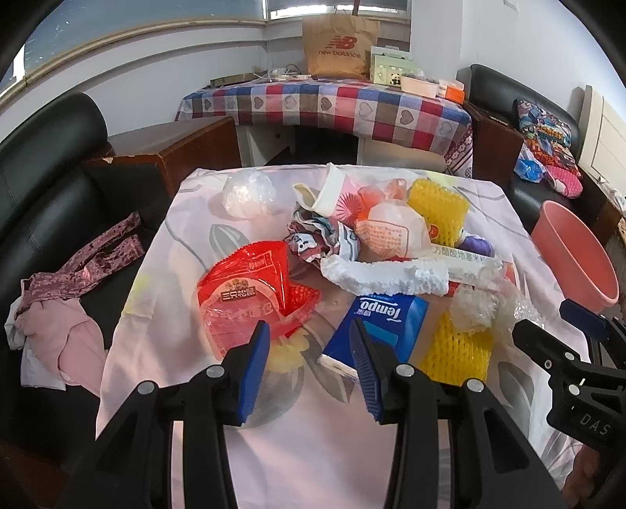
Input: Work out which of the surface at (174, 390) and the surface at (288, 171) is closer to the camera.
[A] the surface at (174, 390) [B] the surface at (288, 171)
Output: A
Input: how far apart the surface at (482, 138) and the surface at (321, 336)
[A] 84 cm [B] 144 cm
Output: A
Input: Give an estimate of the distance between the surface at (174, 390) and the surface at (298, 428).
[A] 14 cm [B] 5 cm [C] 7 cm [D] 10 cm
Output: D
